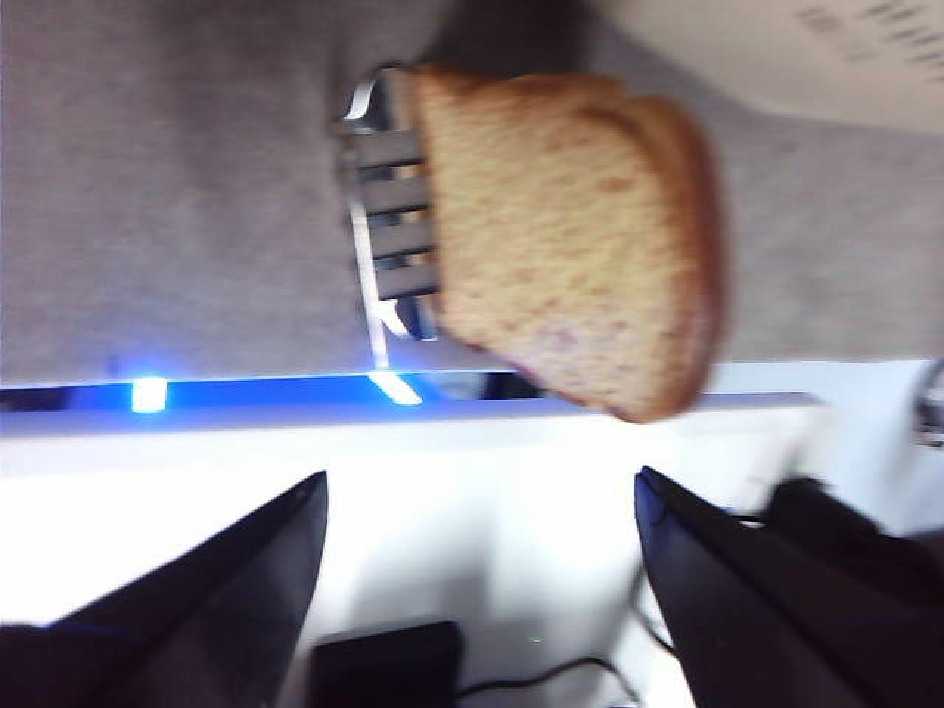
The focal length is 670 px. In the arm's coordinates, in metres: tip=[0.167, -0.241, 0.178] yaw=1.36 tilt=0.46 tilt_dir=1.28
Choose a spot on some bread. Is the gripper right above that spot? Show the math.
Bread: at (575, 238)
Going straight down, the gripper lands at: (295, 279)
Error right in the picture ≈ 0.071 m
Error up in the picture ≈ 0.028 m
Picture right, in the arm's axes = (cos(yaw), sin(yaw)) = (cos(1.36), sin(1.36)) = (0.209, 0.978)
Picture up, in the arm's axes = (-sin(yaw), cos(yaw)) = (-0.978, 0.209)
Move = error right × picture right + error up × picture up = 0.071 × (0.209, 0.978) + 0.028 × (-0.978, 0.209) = (-0.013, 0.075) m
Target = tip + move = (0.167, -0.241) + (-0.013, 0.075) = (0.154, -0.166) m
Length of the move = √((-0.013)² + 0.075²) = 0.076 m
Lined up (within 0.02 m)? 0.076 ≥ 0.02, so no
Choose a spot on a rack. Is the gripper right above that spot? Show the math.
Rack: at (387, 207)
Going straight down, the gripper lands at: (295, 279)
Error right in the picture ≈ 0.040 m
Error up in the picture ≈ 0.026 m
Picture right, in the arm's axes = (cos(yaw), sin(yaw)) = (cos(1.36), sin(1.36)) = (0.209, 0.978)
Picture up, in the arm's axes = (-sin(yaw), cos(yaw)) = (-0.978, 0.209)
Move = error right × picture right + error up × picture up = 0.040 × (0.209, 0.978) + 0.026 × (-0.978, 0.209) = (-0.017, 0.045) m
Target = tip + move = (0.167, -0.241) + (-0.017, 0.045) = (0.150, -0.196) m
Length of the move = √((-0.017)² + 0.045²) = 0.048 m
Lined up (within 0.02 m)? 0.048 ≥ 0.02, so no
